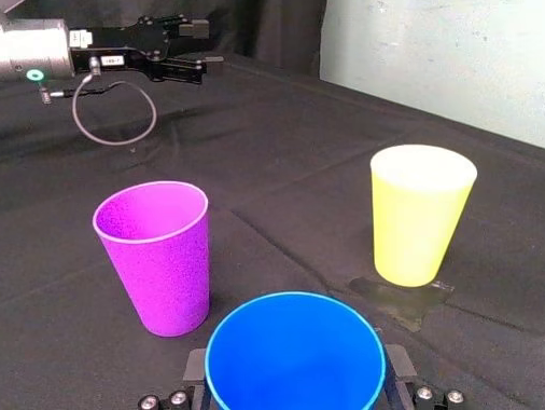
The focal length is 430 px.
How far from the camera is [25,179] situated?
454 millimetres

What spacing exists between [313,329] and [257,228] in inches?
7.41

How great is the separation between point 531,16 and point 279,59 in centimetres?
52.2

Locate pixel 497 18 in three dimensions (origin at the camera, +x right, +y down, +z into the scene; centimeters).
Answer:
(37.2, -30.8, 71.6)

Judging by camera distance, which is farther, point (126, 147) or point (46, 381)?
point (126, 147)

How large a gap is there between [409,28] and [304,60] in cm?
22.6

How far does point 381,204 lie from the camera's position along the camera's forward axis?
26.8 cm

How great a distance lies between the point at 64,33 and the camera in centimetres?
40.9

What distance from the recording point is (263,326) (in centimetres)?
17.6

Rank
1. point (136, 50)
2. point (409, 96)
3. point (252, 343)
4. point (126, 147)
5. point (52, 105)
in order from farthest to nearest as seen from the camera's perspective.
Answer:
point (409, 96), point (52, 105), point (126, 147), point (136, 50), point (252, 343)

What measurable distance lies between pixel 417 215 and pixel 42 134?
51.3cm

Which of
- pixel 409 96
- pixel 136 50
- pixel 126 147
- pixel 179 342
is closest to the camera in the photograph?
pixel 179 342

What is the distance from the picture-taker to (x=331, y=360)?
0.178 m

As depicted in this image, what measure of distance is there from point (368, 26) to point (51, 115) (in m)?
0.673

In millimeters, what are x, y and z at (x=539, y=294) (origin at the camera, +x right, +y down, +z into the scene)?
(179, 60, 281)

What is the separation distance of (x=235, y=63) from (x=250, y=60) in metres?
0.032

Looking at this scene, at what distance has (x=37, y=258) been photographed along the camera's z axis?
0.335m

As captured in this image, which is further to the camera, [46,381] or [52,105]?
[52,105]

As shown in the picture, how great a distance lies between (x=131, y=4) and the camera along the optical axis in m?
0.813

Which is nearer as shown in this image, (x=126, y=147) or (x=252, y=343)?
(x=252, y=343)

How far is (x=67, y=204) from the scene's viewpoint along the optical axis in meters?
0.405

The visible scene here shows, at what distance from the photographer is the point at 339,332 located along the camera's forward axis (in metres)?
0.172

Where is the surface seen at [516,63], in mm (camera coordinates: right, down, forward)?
(404, -234, 711)
